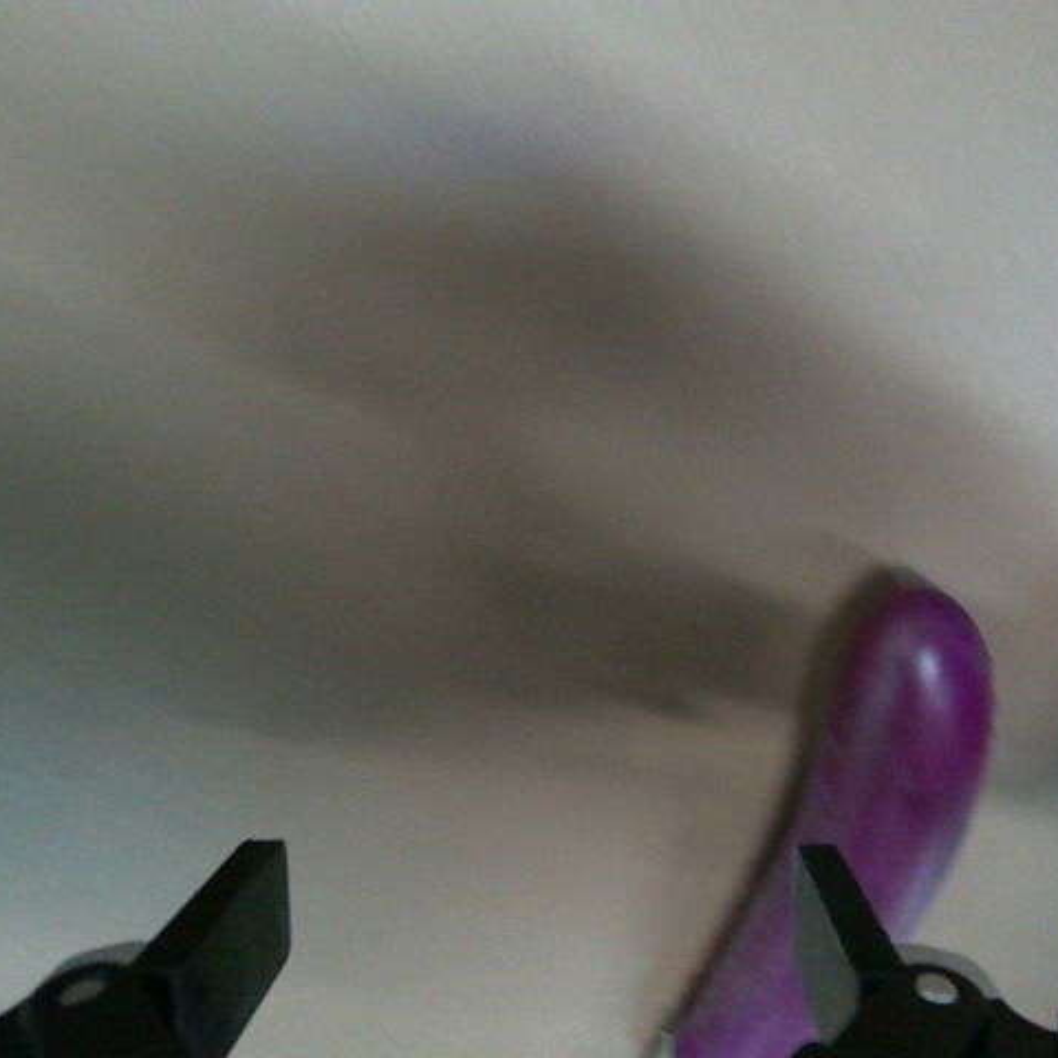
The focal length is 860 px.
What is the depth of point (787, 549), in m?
0.197
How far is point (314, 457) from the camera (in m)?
0.169
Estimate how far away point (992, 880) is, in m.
0.272
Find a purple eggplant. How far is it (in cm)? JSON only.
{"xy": [895, 717], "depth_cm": 18.8}
